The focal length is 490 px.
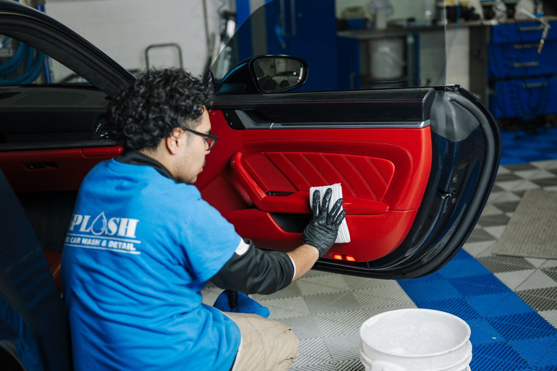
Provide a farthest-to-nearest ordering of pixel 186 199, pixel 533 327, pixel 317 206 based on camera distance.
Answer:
pixel 533 327, pixel 317 206, pixel 186 199

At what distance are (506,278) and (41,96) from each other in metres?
2.40

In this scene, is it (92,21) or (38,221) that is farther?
(92,21)

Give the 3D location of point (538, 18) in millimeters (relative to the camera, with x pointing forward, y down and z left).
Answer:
(6512, -2239, -3486)

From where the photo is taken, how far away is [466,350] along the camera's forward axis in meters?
1.30

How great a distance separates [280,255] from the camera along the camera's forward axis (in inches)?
51.3

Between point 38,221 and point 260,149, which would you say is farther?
point 38,221

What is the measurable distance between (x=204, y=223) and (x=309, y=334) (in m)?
1.10

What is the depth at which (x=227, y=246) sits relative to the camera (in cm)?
112

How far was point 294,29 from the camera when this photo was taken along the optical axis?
7.16 feet

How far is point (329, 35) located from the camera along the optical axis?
2268mm

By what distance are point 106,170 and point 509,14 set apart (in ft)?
23.1

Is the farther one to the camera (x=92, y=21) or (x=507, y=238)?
(x=92, y=21)

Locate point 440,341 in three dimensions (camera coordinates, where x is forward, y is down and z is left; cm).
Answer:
(148, 47, -49)

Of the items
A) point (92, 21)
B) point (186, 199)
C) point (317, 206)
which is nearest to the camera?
point (186, 199)

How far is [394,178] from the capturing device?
1573 mm

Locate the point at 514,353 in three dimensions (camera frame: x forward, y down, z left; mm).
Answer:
(1782, 617, -866)

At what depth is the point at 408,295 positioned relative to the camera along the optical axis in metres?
2.31

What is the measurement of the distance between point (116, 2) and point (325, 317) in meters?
4.69

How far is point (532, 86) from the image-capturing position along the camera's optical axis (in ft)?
22.0

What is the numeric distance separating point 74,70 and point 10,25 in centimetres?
33

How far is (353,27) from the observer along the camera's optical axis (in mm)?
6145

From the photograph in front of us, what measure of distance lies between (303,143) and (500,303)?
124 centimetres
